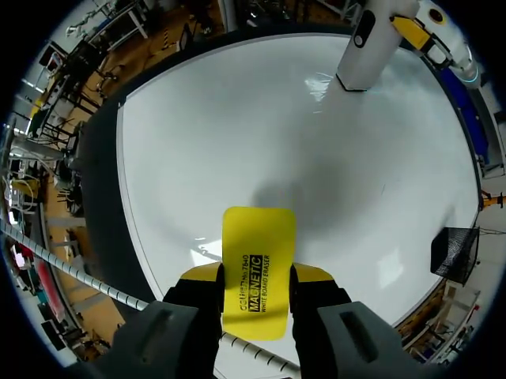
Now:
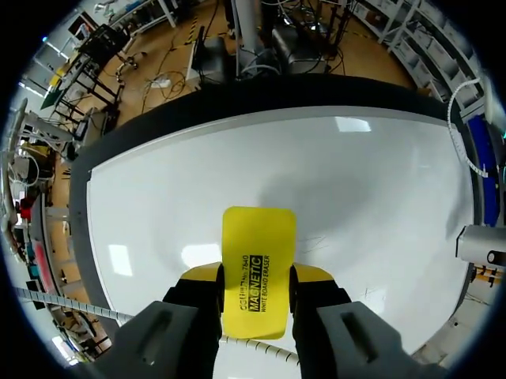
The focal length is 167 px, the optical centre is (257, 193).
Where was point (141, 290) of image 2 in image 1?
[202, 166]
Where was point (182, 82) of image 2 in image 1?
hidden
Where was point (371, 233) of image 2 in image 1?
[380, 85]
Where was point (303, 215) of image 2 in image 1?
[337, 71]
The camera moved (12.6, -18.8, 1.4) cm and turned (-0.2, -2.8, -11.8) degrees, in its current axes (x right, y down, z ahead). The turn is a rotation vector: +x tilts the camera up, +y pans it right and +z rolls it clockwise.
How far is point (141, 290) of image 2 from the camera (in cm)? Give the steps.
Same point in image 1: (202, 166)
Lens distortion: too large to triangulate
Depth ≈ 17.4 cm
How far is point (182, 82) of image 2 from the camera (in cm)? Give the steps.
Same point in image 1: hidden, so can't triangulate
Depth ≈ 108.2 cm
